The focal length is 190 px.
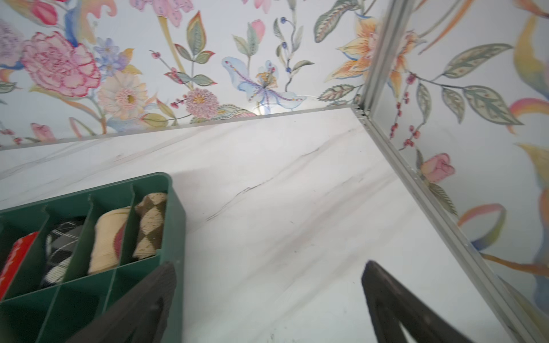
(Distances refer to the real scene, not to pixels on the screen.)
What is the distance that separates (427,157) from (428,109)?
9.0 cm

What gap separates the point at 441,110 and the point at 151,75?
63.1 cm

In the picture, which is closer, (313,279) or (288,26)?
(313,279)

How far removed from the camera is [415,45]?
393 millimetres

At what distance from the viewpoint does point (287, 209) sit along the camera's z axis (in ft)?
1.104

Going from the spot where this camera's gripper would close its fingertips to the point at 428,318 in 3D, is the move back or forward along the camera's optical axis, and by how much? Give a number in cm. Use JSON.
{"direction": "back", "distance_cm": 3.4}

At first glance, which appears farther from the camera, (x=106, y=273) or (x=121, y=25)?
(x=121, y=25)

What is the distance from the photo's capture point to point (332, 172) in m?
0.382

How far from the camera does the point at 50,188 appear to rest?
0.407 meters

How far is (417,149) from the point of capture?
41.5 centimetres

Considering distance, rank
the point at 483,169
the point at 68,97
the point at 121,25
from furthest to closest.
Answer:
the point at 68,97
the point at 121,25
the point at 483,169

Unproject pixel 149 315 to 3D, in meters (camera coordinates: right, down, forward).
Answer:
(-0.049, 0.060, 0.080)

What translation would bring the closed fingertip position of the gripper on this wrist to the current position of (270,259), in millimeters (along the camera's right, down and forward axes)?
(4, 84, 190)

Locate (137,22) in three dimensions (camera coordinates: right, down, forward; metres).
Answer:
(-0.278, -0.280, 0.410)

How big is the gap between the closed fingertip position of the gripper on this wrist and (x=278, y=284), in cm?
19.9

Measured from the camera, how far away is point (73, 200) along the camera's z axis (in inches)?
11.26

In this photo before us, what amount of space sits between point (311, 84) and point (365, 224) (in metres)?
0.374

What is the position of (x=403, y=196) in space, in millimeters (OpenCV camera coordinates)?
(237, 56, 336)

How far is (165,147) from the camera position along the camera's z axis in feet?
1.538

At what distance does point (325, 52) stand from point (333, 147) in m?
0.233

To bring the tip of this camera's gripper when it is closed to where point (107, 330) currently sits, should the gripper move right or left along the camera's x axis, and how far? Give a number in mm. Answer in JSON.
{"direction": "left", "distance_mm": 47}

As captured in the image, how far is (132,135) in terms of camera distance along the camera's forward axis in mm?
511

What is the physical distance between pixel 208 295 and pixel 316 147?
32.6cm

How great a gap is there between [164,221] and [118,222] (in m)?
0.075

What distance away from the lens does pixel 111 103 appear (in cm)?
50.9

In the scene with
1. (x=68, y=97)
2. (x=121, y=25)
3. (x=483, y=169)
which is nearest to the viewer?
(x=483, y=169)

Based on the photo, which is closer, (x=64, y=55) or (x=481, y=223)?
(x=481, y=223)
